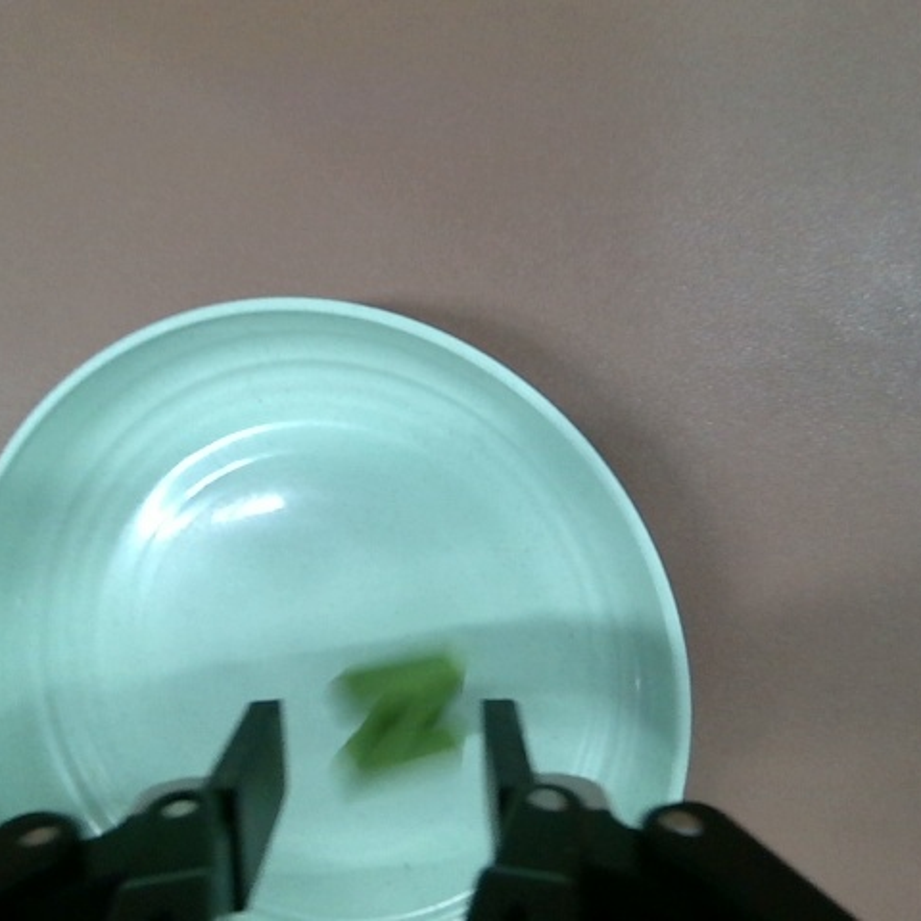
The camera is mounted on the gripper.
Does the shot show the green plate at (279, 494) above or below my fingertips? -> above
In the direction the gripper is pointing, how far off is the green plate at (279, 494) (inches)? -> 2.1 inches
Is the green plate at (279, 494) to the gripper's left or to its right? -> left
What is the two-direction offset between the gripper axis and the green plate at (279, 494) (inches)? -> 1.2 inches left and 1.8 inches up
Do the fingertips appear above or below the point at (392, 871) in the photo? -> above
